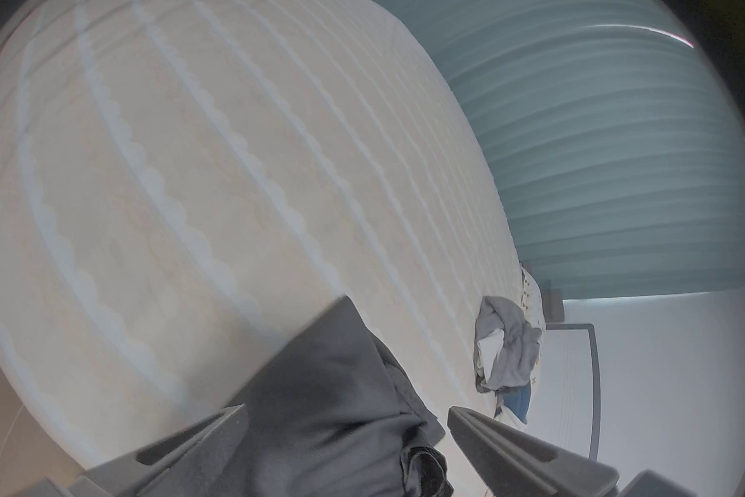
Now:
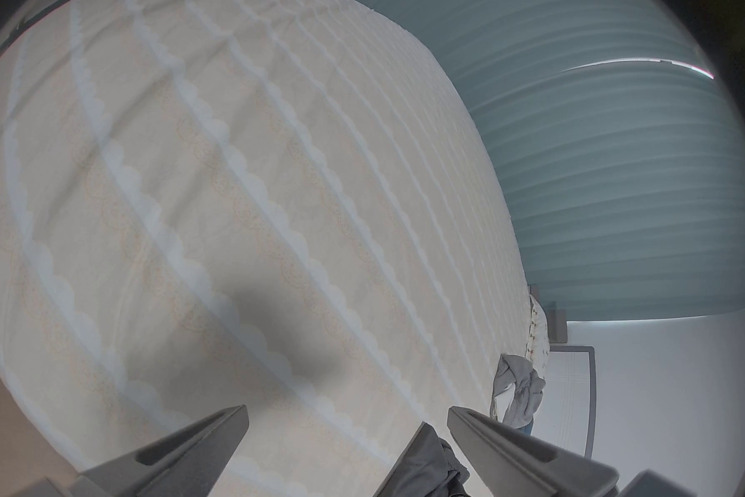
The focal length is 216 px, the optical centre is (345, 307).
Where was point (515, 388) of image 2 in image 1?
[503, 336]
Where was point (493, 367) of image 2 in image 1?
[475, 309]
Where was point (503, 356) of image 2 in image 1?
[486, 298]
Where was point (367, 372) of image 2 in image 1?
[225, 168]
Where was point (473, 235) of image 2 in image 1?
[430, 144]
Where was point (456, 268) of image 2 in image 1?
[399, 150]
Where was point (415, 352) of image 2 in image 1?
[317, 186]
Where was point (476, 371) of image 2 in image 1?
[443, 286]
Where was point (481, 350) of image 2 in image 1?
[450, 266]
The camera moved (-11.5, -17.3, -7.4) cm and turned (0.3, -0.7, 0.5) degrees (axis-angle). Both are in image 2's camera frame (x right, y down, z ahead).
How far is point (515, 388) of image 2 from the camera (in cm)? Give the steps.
Match in image 1: (503, 336)
Lens distortion: too large to triangulate
Estimated depth ≈ 51.2 cm
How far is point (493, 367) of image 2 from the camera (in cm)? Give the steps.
Match in image 1: (475, 309)
Lens distortion: too large to triangulate
Estimated depth ≈ 50.9 cm
